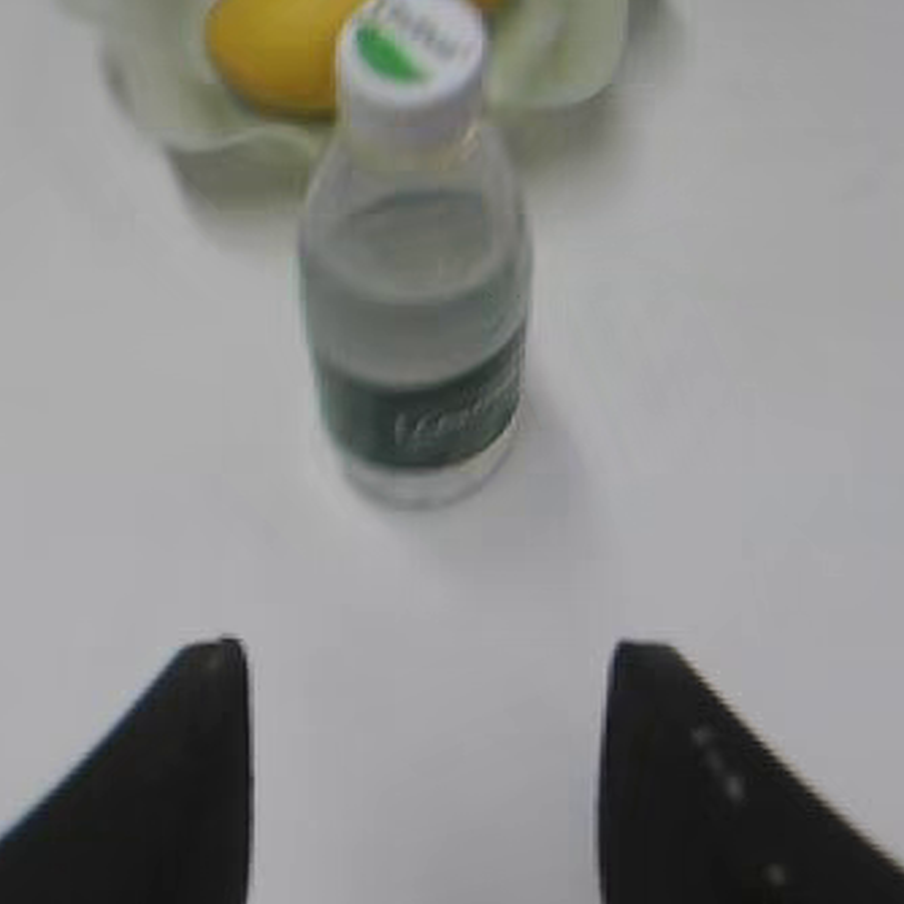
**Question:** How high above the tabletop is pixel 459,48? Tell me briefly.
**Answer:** Relative to the tabletop, the height of pixel 459,48 is 0.170 meters.

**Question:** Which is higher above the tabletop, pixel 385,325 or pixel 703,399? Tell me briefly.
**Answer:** The one that's higher is pixel 385,325.

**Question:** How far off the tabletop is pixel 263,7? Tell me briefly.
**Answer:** Relative to the tabletop, the height of pixel 263,7 is 0.045 meters.

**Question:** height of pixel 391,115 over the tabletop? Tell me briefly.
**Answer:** Measured up from the tabletop, pixel 391,115 is at 0.166 meters.

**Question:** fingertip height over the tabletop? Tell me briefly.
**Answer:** The tool tip's height over the tabletop is 0.251 meters.

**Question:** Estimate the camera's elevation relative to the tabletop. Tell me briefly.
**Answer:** The lens's height over the tabletop is 0.373 meters.

